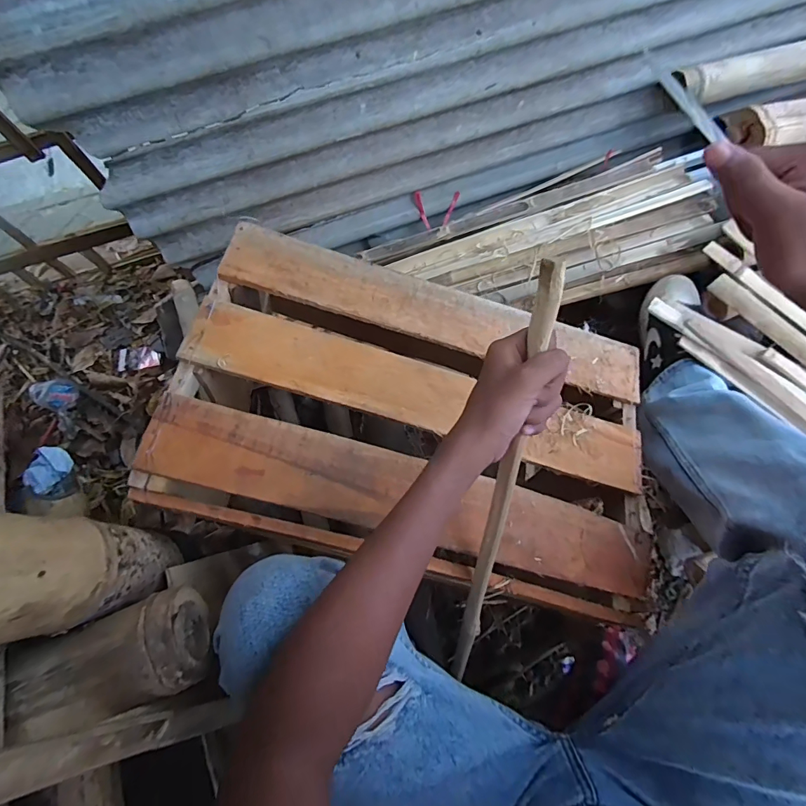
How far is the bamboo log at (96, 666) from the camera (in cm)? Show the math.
Edges: (5, 704), (210, 628)
Physical span: about 18.2 cm
Apparent span = sqrt((210 - 5)^2 + (704 - 628)^2) = 219 px
Focal length: about 430 px
Distance = focal length * physical span / apparent span = 430 * 18.2 / 219 = 35.7 cm
